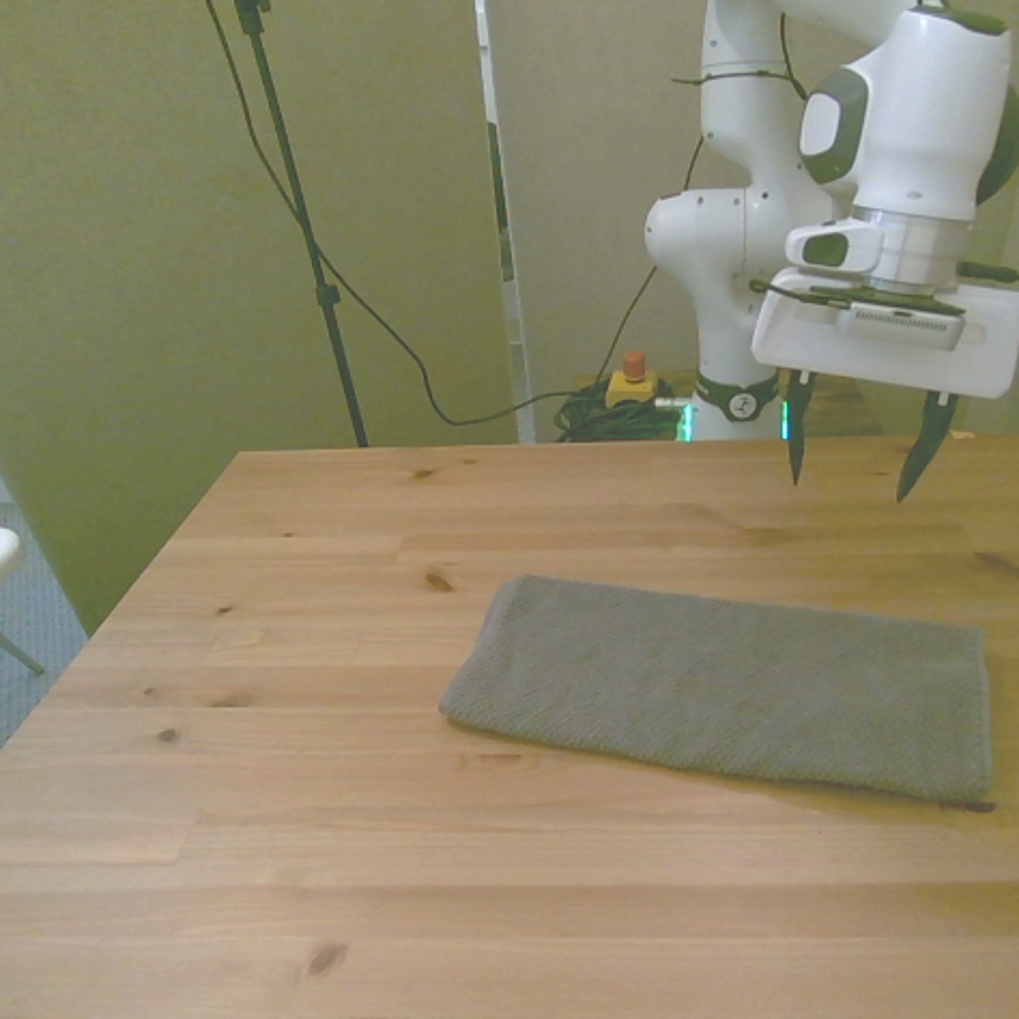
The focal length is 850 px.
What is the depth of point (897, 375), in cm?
65.7
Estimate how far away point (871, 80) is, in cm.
60.6
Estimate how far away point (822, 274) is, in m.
0.62
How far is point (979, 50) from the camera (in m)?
0.55
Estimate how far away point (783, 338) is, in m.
0.66
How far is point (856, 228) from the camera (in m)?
0.62
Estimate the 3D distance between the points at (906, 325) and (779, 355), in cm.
9.6
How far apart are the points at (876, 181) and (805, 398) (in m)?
0.17
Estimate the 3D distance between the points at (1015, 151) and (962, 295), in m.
0.14
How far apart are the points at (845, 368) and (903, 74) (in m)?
0.20
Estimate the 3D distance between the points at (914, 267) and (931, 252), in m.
0.01
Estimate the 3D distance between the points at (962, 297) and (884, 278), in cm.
6.6
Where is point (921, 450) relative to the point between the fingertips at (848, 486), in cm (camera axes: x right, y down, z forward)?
4.9, -2.9, -3.5
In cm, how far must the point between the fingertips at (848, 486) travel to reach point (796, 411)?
8.3
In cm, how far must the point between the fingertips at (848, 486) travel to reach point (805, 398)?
9.0
